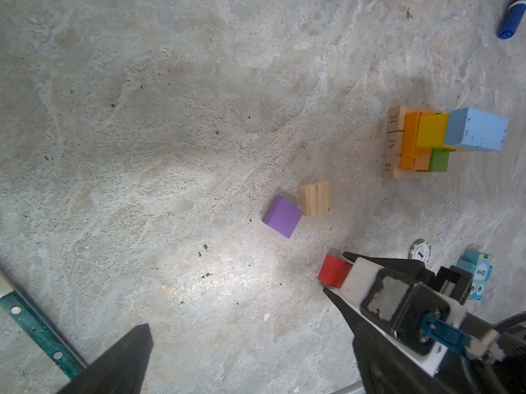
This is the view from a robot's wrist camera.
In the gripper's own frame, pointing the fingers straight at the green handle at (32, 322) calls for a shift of 16.5 cm to the left and 5.7 cm down.
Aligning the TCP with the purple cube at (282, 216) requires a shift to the right.
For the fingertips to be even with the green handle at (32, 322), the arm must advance 5.4 cm.
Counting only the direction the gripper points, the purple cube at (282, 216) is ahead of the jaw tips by 12.8 cm.
